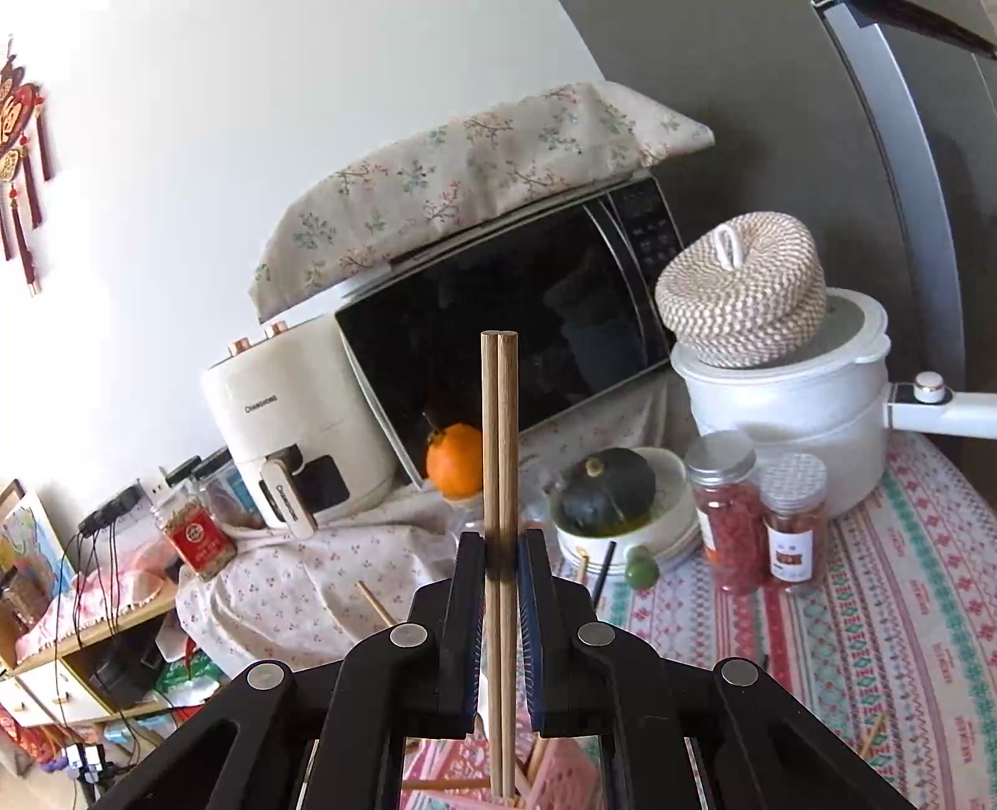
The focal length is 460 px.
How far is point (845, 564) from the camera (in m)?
0.32
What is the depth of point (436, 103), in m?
0.74
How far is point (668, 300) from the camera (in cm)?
37.2
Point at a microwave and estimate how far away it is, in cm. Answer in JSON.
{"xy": [566, 271], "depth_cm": 54.7}
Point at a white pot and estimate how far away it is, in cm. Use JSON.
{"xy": [825, 400], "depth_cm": 31.1}
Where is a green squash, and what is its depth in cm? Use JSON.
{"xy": [607, 496], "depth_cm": 43.7}
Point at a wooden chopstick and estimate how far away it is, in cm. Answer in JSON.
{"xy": [496, 628], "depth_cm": 12.3}
